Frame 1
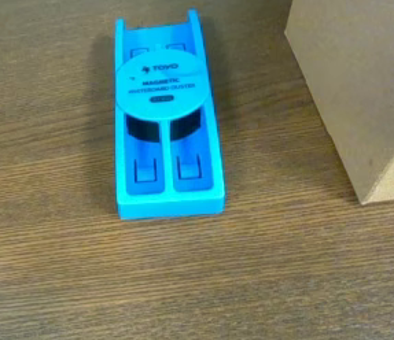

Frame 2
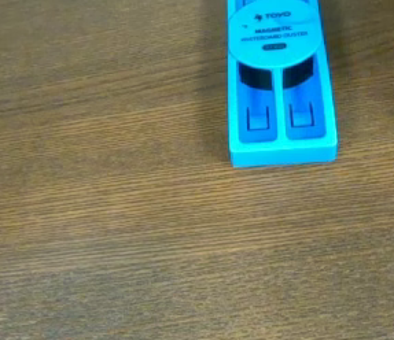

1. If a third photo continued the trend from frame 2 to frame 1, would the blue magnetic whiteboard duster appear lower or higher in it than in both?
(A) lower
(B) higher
(A) lower
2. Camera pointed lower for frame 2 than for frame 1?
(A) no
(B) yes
(B) yes
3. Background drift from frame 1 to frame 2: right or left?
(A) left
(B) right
(B) right
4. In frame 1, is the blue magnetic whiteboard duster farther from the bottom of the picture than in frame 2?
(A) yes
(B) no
(B) no
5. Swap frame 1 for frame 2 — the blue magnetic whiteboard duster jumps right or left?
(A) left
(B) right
(B) right
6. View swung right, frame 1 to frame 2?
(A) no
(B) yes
(A) no
